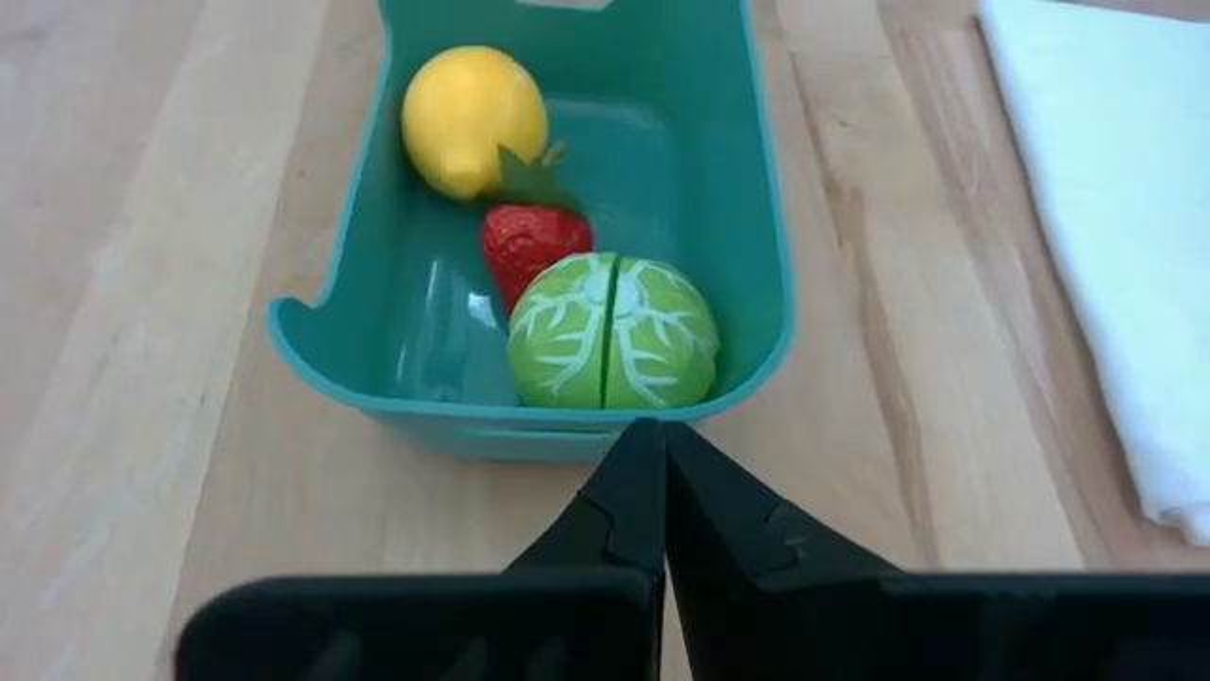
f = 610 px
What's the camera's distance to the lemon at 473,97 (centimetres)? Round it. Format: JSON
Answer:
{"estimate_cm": 16}
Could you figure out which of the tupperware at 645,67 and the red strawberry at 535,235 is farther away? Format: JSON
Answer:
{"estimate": "tupperware"}
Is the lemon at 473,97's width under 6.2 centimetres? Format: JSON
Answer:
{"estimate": true}
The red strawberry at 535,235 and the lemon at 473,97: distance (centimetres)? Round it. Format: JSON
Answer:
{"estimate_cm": 4}
